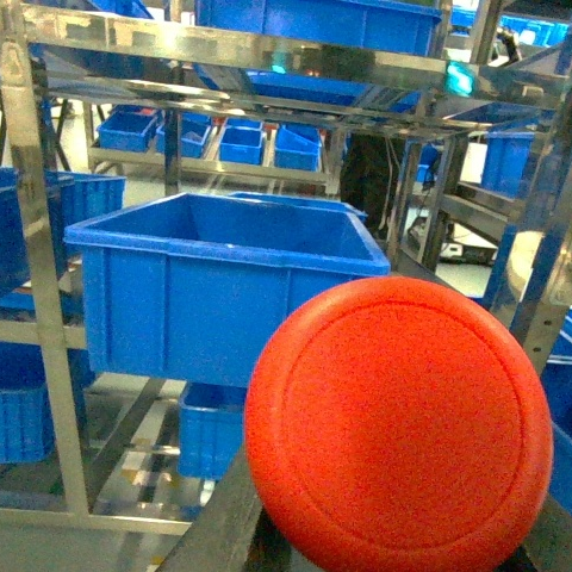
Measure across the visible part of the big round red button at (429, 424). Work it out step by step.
Actual span ≈ 4.2 cm
Edges: (244, 424), (551, 424)
Apparent span = 551 - 244 = 307 px
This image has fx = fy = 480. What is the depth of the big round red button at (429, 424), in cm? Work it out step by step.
Depth = focal length × actual span / apparent span = 480 × 4.2 / 307 = 6.6 cm
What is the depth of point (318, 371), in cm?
6.4
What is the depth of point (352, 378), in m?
0.064
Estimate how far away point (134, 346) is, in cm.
56.3
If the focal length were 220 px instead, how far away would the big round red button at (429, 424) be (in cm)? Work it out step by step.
Depth = focal length × actual span / apparent span = 220 × 4.2 / 307 = 3.0 cm
